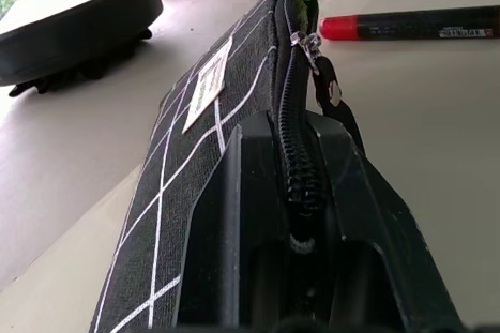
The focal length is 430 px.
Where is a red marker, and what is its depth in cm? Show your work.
Location: (420, 24)
Opposite edges: (417, 11), (418, 39)
Apparent size = √((418 - 417)² + (39 - 11)²) = 28 px
True size ≈ 1.7 cm
Distance from the camera = focal length · true size / apparent size = 430 · 1.7 / 28 = 26.1 cm
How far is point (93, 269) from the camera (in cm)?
18.4
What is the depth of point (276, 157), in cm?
7.6
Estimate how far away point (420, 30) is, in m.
0.251
